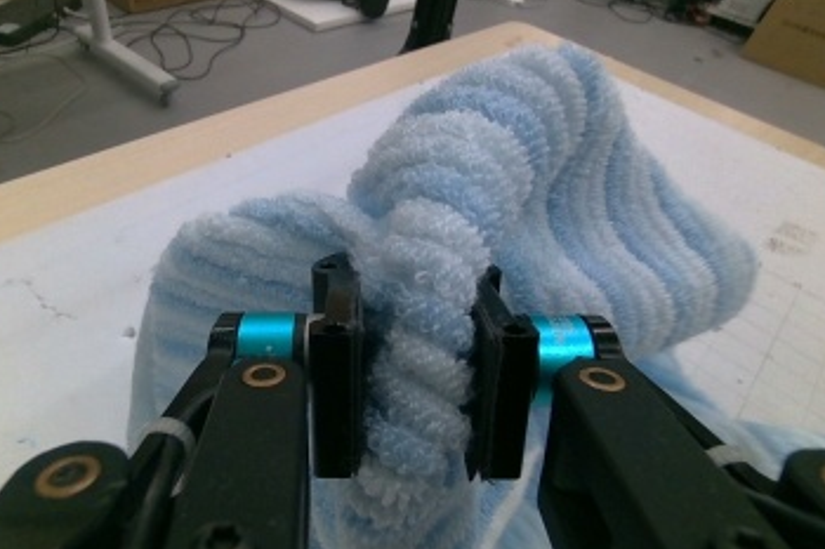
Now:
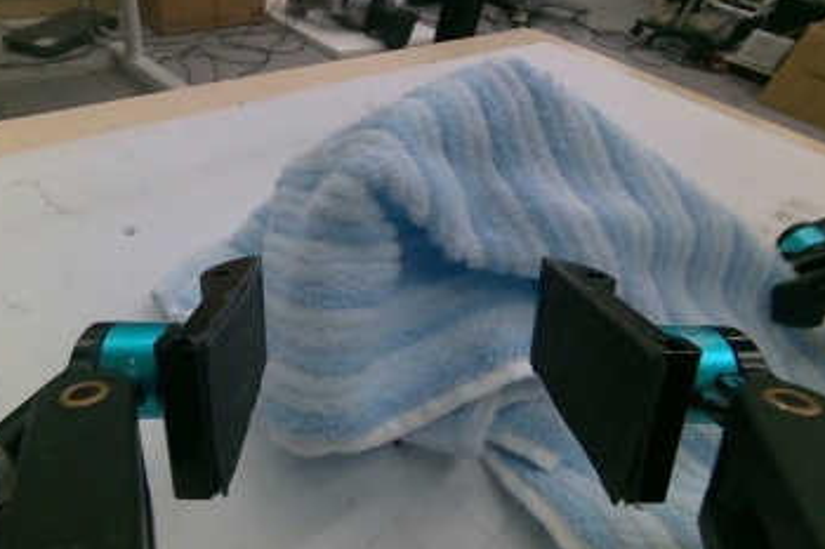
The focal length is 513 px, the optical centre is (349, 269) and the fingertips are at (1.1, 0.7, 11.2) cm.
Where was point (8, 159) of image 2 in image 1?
out of view
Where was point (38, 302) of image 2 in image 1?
[47, 433]
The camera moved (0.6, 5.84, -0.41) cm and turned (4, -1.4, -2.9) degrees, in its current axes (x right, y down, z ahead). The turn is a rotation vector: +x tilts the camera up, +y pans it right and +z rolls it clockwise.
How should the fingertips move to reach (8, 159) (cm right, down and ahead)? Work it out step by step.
Same point in image 1: out of view, so can't triangulate
Estimated depth ≈ 26.6 cm
Right of the camera ≈ -17.9 cm
Down from the camera ≈ -5.8 cm
Offset = (right, down, depth) - fingertips = (-17.9, -5.8, 26.6) - (1.1, 0.7, 11.2) = (-19.0, -6.5, 15.4) cm
Is that point where the fingertips would close? no
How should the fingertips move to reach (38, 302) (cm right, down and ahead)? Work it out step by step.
Same point in image 1: (47, 433)
Lens distortion: small
With the camera's turn undone = (47, 433) rotated by (-4, 1.4, 2.9) degrees = (48, 455)
Disparity in y = 455 - 302 = 153 px
Pixels from centre = 455 - 269 = 186 px
Depth = (focal length * move down - pixels from centre * move ahead) / disparity = (513 * 5.84 - 186 * (-0.41)) / 153 = (2995.92 - (-76.26)) / 153 = 3072.18 / 153 = 20.1 cm
Right of the camera = (x - centre x) * depth / focal length = (38 - 349) * 20.1 / 513 = -12.2 cm
Down from the camera = (y - centre y) * depth / focal length = (302 - 269) * 20.1 / 513 = 1.3 cm
Offset = (right, down, depth) - fingertips = (-12.2, 1.3, 20.1) - (1.1, 0.7, 11.2) = (-13.3, 0.6, 8.9) cm
Is that point where the fingertips would close? no
